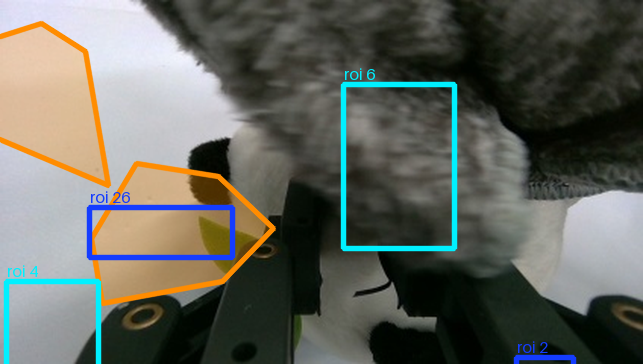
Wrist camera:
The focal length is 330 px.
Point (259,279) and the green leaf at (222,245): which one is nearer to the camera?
point (259,279)
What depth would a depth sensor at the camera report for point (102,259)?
Roughly 5.4 in.
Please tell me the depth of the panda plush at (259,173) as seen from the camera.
It's roughly 4.8 in from the lens.
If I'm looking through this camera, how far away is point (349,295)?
Looks like 3.8 in.
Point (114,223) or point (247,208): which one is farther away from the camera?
point (114,223)
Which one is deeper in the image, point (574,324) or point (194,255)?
Point (194,255).
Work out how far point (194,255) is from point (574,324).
Close to 5.6 in.
